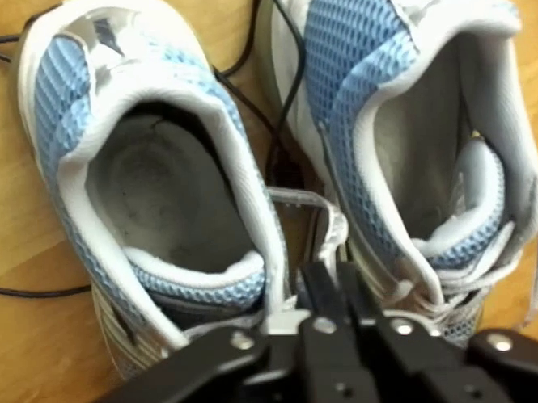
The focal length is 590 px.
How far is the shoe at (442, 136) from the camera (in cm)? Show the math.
Physical size ≈ 9.2 cm
Edge pixels: (307, 157), (528, 123)
Size in the image = √((528 − 307)² + (157 − 123)²) = 224 px
Depth = focal length × physical size / size in the image = 590 × 9.2 / 224 = 24.2 cm
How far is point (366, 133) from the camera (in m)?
0.216
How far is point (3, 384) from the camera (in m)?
0.340
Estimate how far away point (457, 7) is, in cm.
18.9
